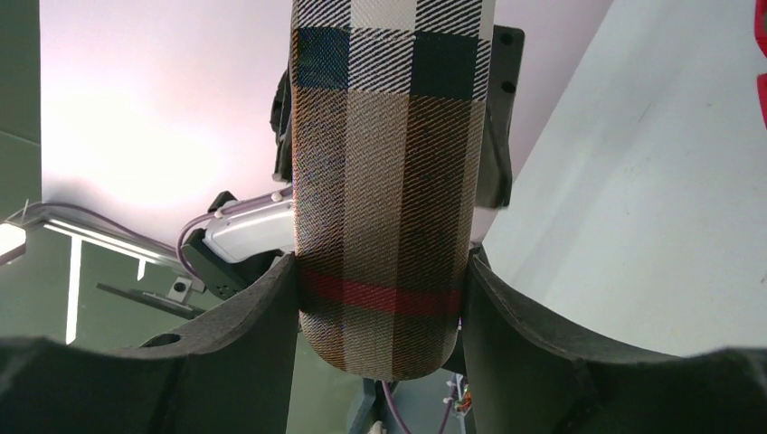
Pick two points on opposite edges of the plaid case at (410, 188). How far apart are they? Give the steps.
Physical span ≈ 5.4 cm
Opposite edges: (294, 185), (474, 191)
Span in the image = √((474 − 294)² + (191 − 185)²) = 180 px
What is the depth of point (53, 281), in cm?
102.2
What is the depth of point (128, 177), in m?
0.811
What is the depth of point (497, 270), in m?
0.661
